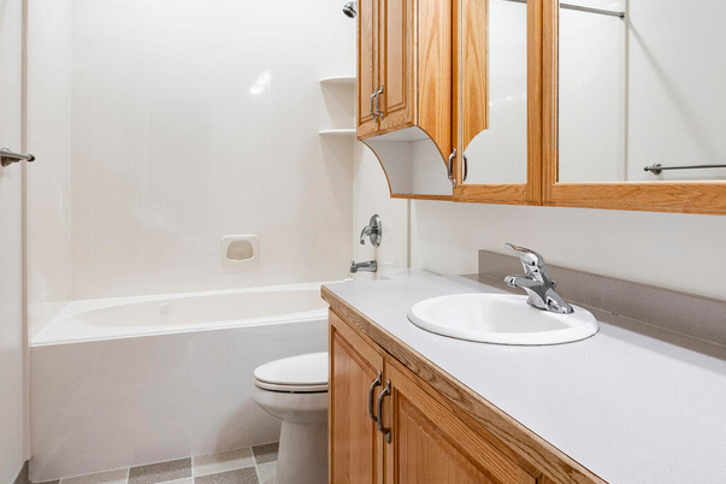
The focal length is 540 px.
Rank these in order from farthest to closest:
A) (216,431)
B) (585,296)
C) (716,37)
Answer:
(216,431) > (585,296) > (716,37)

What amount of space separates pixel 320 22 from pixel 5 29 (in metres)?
1.67

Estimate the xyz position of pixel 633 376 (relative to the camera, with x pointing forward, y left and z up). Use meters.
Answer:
(0.88, -0.45, -0.22)

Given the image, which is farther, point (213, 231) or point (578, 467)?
point (213, 231)

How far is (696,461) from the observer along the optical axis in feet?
2.00

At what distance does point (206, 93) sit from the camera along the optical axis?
300cm

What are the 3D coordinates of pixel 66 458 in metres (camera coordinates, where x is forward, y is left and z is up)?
(2.33, 1.13, -0.82)

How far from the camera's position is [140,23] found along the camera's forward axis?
2.86 meters

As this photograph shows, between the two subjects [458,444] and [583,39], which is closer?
[458,444]

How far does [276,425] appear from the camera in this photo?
2.53m

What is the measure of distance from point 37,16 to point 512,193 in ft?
6.83

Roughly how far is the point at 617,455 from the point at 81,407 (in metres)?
2.23

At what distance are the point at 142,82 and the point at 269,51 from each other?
69cm

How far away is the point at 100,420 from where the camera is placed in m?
2.35

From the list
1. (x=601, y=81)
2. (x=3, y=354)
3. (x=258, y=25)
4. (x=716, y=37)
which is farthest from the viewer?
(x=258, y=25)

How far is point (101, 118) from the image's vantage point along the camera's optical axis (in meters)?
2.85

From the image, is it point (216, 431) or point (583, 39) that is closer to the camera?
point (583, 39)

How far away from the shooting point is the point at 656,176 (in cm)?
96

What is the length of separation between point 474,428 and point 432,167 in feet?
4.45

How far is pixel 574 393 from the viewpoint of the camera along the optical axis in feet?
2.71

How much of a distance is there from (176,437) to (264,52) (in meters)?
2.01

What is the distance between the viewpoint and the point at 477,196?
1531 mm

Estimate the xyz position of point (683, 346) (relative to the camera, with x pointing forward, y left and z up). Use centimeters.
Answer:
(102, -63, -20)
